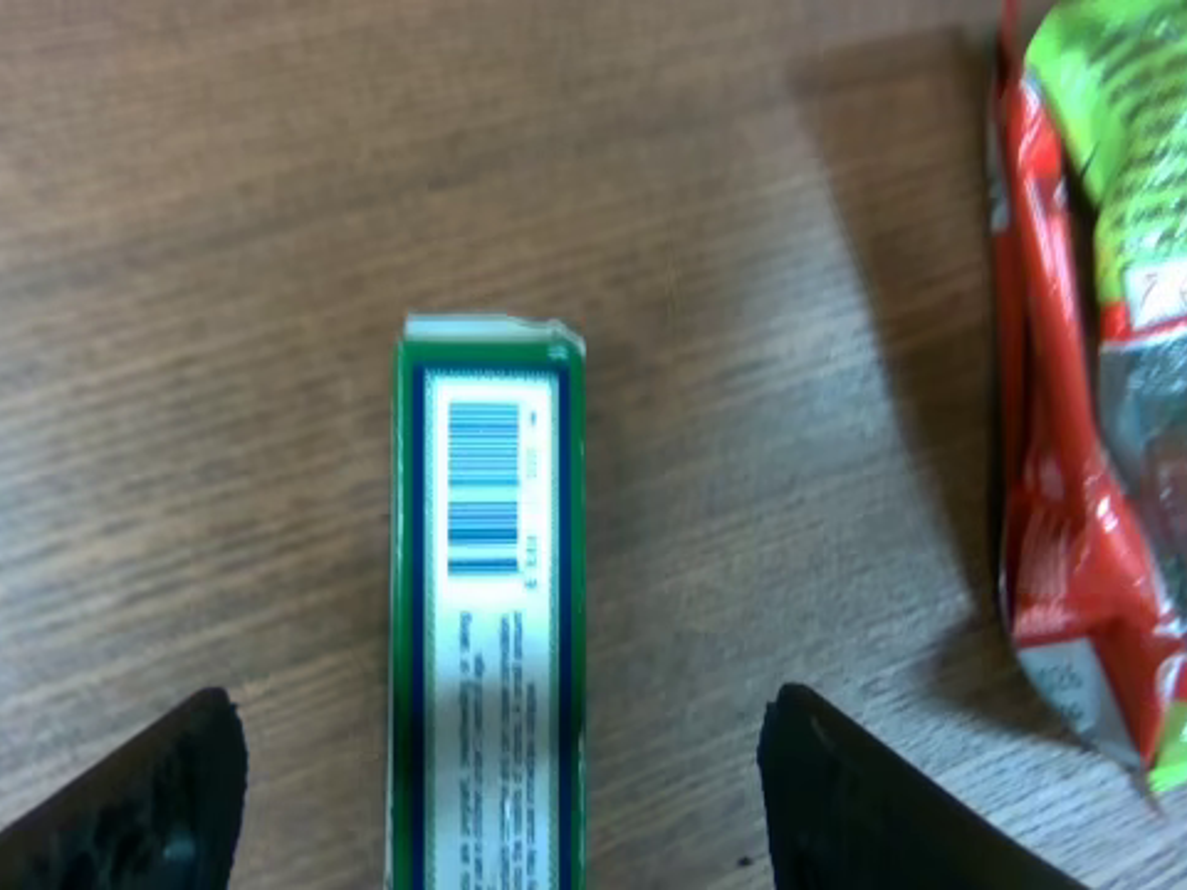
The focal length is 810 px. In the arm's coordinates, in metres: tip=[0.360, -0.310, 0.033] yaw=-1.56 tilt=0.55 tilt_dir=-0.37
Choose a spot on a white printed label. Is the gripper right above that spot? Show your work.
White printed label: at (493, 411)
Going straight down, the gripper lands at: (484, 710)
Gap right in the image ≈ 0.000 m
Gap up in the image ≈ 0.039 m
Image right, in the arm's axes = (cos(yaw), sin(yaw)) = (cos(-1.56), sin(-1.56)) = (0.011, -1.000)
Image up, in the arm's axes = (-sin(yaw), cos(yaw)) = (1.000, 0.011)
Move = gap right * image right + gap up * image up = 0.000 * (0.011, -1.000) + 0.039 * (1.000, 0.011) = (0.039, 0.000) m
New position = tip + move = (0.360, -0.310) + (0.039, 0.000) = (0.399, -0.310) m
Length of the move = sqrt(0.039^2 + 0.000^2) = 0.039 m
Lined up (within 0.02 m)? 0.039 >= 0.02, so no
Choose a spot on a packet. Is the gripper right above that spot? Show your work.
Packet: at (1146, 97)
Going straight down, the gripper lands at: (484, 710)
Gap right in the image ≈ 0.117 m
Gap up in the image ≈ 0.098 m
Image right, in the arm's axes = (cos(yaw), sin(yaw)) = (cos(-1.56), sin(-1.56)) = (0.011, -1.000)
Image up, in the arm's axes = (-sin(yaw), cos(yaw)) = (1.000, 0.011)
Move = gap right * image right + gap up * image up = 0.117 * (0.011, -1.000) + 0.098 * (1.000, 0.011) = (0.099, -0.116) m
New position = tip + move = (0.360, -0.310) + (0.099, -0.116) = (0.459, -0.426) m
Length of the move = sqrt(0.099^2 + (-0.116)^2) = 0.153 m
Lined up (within 0.02 m)? 0.153 >= 0.02, so no
